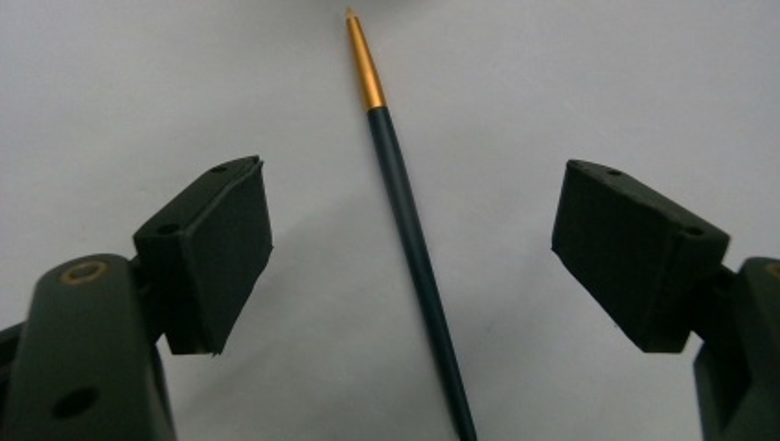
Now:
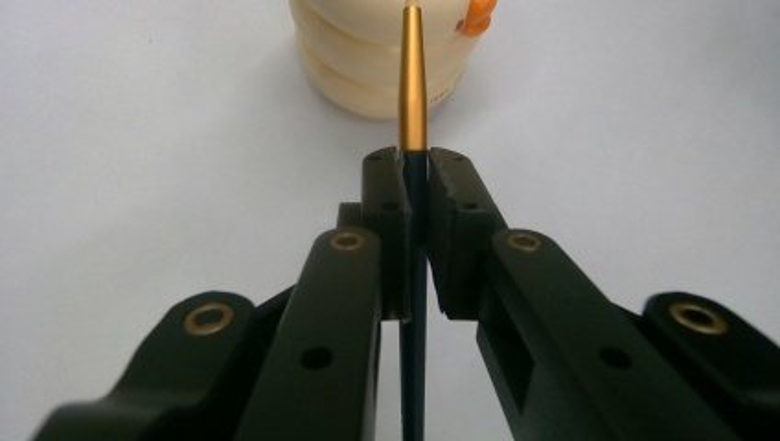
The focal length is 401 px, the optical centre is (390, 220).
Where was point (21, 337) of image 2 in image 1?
out of view
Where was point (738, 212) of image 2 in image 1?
out of view
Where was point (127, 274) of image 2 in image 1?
out of view
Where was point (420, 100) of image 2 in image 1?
moved
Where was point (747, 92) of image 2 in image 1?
out of view
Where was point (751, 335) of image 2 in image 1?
on the gripper
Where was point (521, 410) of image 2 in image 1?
on the gripper
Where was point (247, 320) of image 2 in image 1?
on the gripper
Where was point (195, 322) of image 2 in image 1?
on the gripper
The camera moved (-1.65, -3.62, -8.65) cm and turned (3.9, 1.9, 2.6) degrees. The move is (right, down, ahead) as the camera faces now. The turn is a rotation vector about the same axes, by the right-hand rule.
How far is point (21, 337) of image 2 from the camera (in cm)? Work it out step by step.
Match in image 1: out of view, so can't triangulate
Depth: about 19.3 cm
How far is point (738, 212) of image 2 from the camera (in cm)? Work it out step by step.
Match in image 1: out of view, so can't triangulate
Depth: about 25.7 cm
